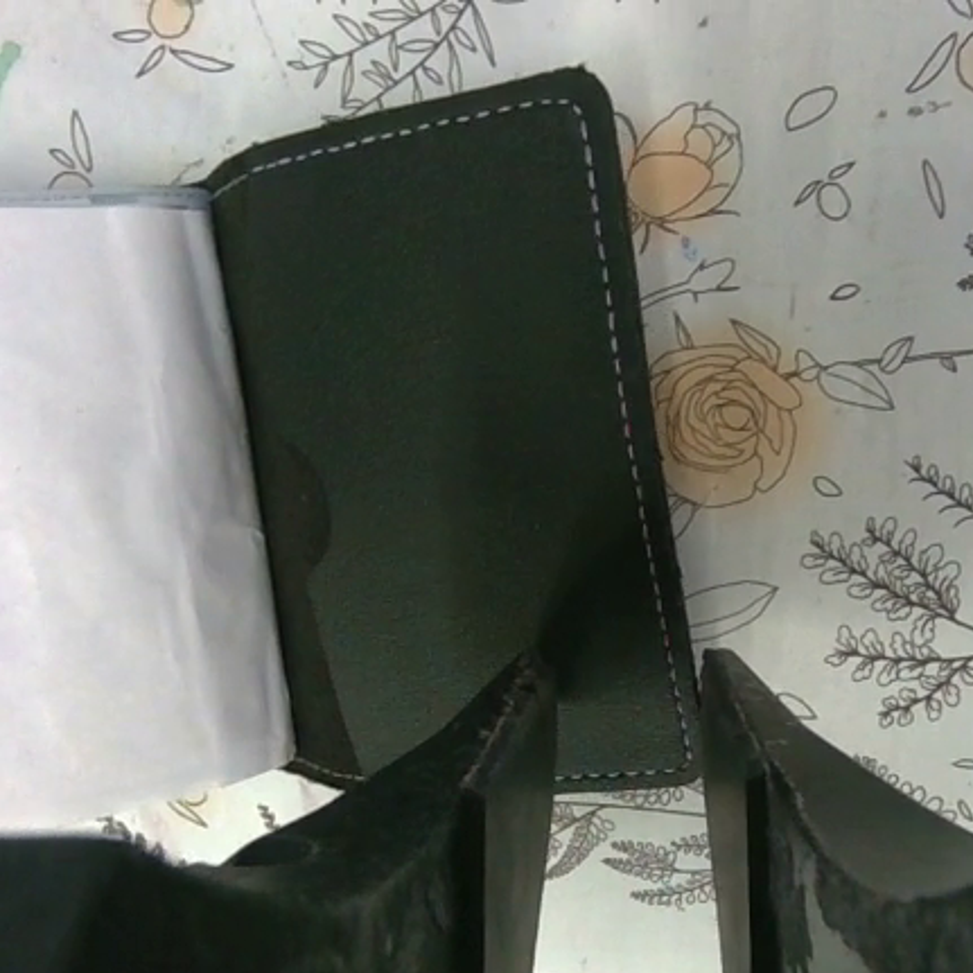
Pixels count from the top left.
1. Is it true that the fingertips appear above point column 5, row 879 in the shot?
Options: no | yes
yes
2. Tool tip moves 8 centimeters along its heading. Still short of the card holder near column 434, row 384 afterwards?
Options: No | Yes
No
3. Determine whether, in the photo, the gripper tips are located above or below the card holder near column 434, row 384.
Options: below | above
below
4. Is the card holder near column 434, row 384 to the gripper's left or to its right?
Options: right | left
left
